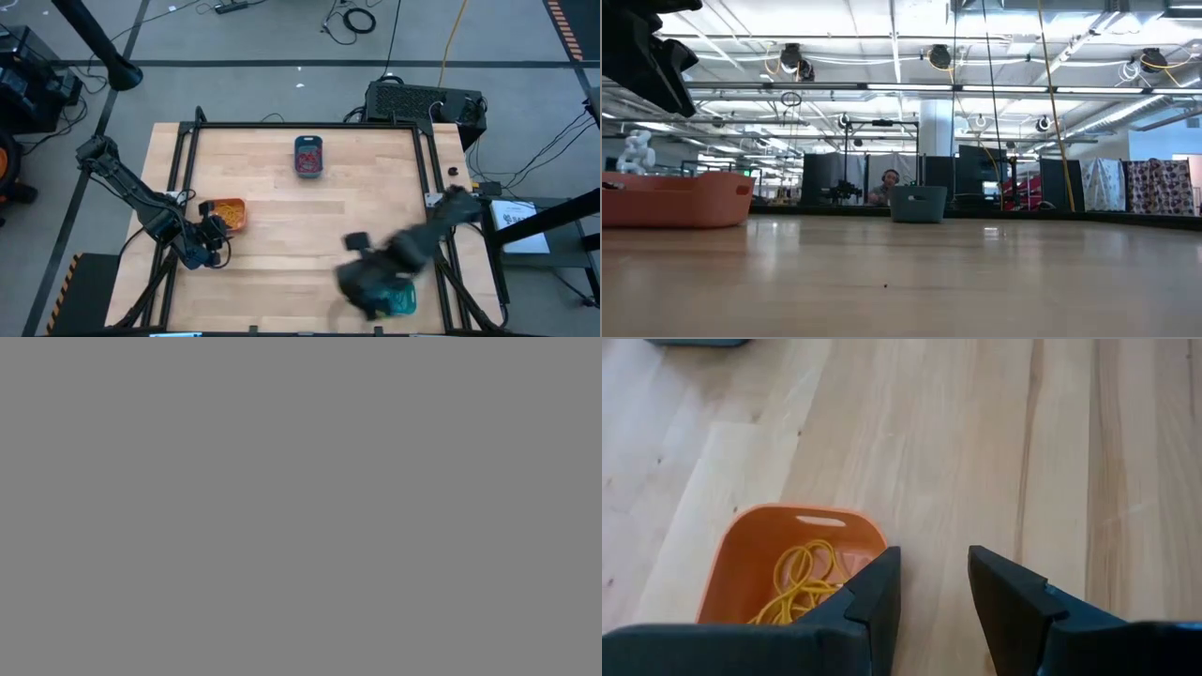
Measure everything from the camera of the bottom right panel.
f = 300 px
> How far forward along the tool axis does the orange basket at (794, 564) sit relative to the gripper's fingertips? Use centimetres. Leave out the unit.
10.0
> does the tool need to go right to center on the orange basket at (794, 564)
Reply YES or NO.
NO
